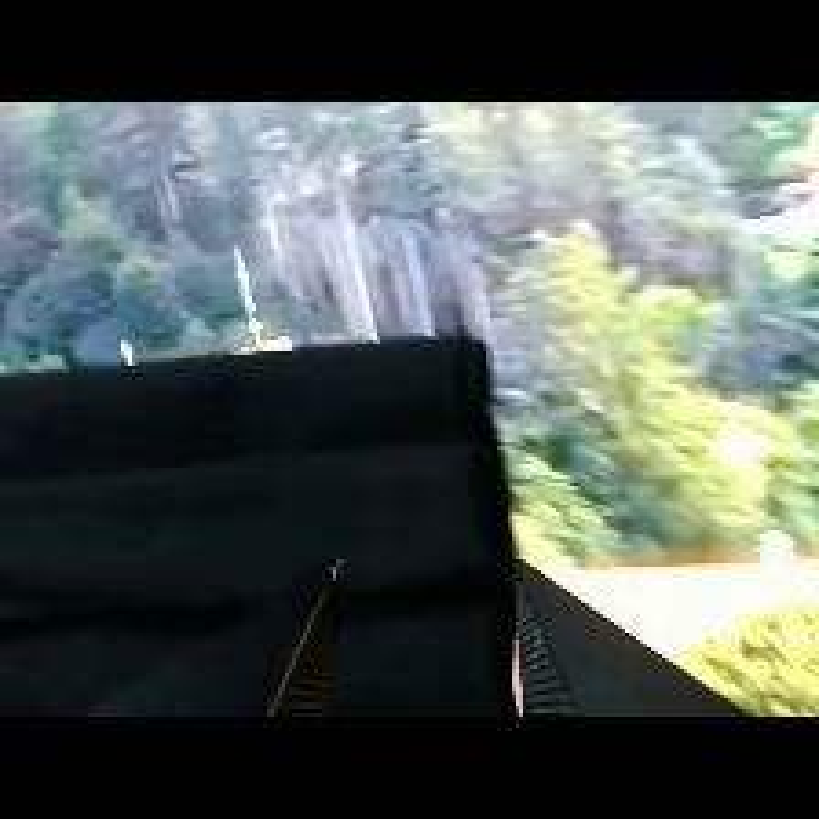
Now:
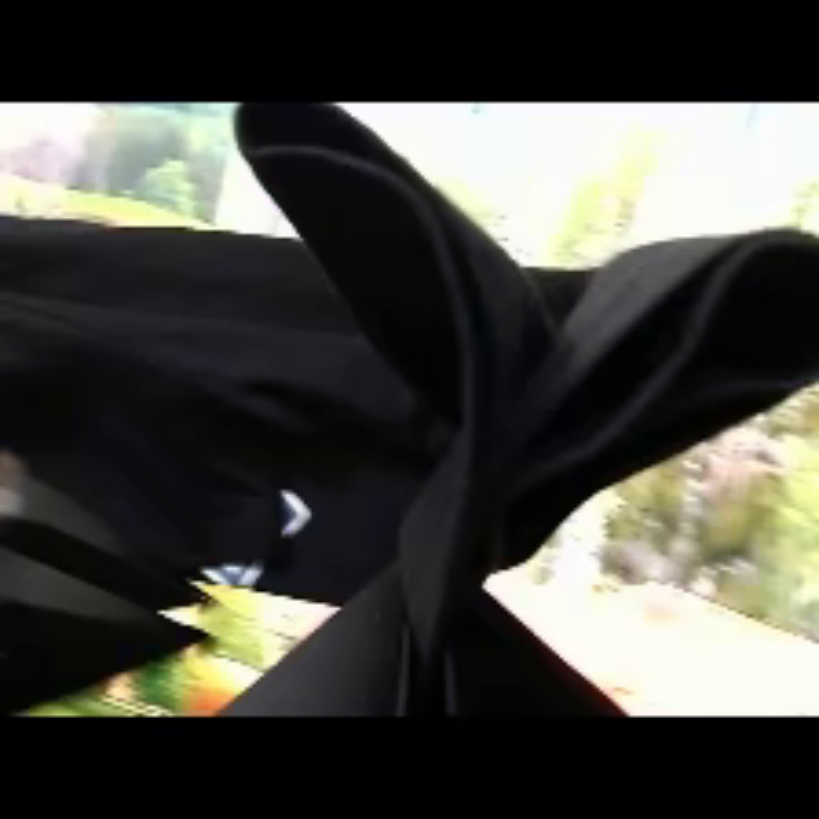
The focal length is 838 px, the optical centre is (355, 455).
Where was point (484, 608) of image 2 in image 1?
on the gripper
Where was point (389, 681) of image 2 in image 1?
on the gripper
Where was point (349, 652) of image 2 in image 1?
on the gripper
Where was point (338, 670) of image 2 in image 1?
on the gripper
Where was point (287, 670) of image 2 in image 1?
on the gripper
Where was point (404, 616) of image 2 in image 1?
on the gripper
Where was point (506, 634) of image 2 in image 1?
on the gripper
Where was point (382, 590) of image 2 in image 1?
on the gripper
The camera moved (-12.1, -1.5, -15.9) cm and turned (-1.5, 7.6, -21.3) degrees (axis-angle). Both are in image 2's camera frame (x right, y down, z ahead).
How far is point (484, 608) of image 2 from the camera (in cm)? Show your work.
In image 1: it moves with the camera, so can't triangulate
Depth by eye ≈ 13.9 cm
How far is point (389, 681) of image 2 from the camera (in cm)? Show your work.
In image 1: it moves with the camera, so can't triangulate
Depth by eye ≈ 11.5 cm
